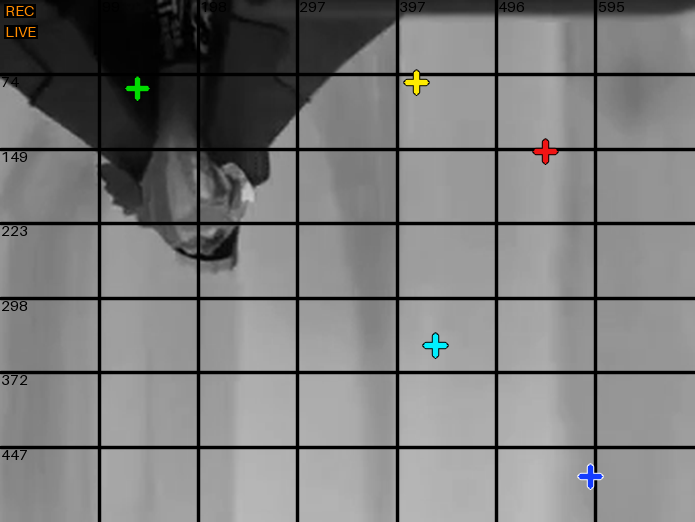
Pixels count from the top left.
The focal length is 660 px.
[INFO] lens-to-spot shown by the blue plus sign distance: 18.6 centimeters
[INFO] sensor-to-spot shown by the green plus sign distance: 7.5 centimeters
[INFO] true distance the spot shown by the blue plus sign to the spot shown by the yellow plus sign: 11.8 centimeters
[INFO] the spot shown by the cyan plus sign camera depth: 19.1 centimeters
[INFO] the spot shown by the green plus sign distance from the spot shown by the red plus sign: 14.2 centimeters
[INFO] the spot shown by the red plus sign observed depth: 19.3 centimeters
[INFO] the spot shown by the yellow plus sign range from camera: 19.7 centimeters
